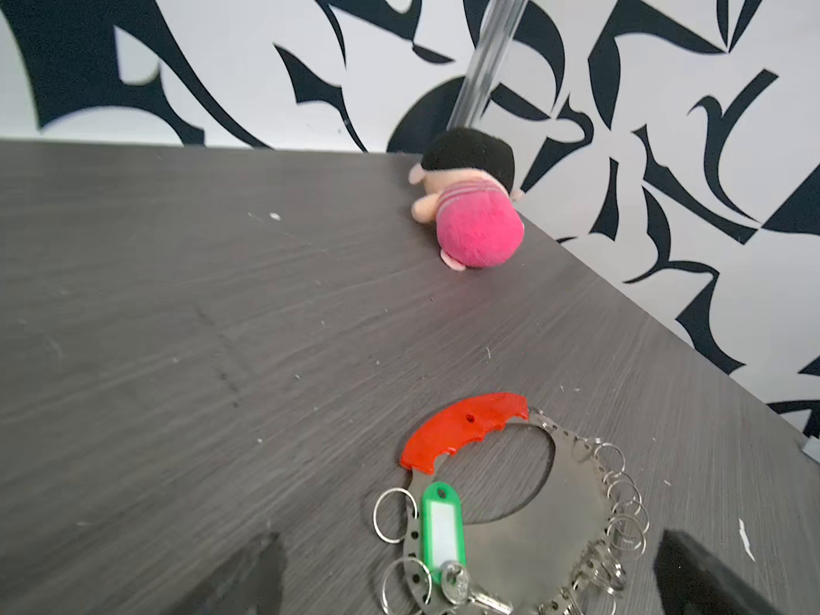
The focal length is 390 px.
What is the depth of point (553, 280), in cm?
50.2
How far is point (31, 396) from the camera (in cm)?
16.8
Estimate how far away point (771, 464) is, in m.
0.415
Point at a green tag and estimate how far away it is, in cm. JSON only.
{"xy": [439, 528], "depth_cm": 20.0}
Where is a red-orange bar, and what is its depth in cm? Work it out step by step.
Pixel: (463, 432)
Edges: (448, 406), (470, 443)
Apparent span = √((470 - 448)² + (443 - 406)²) = 43 px
Physical span ≈ 2.7 cm
Distance = focal length · physical span / apparent span = 390 · 2.7 / 43 = 24.5 cm
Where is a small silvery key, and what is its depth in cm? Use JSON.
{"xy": [469, 589], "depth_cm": 19.2}
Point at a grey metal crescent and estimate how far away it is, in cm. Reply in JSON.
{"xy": [536, 545], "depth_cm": 22.6}
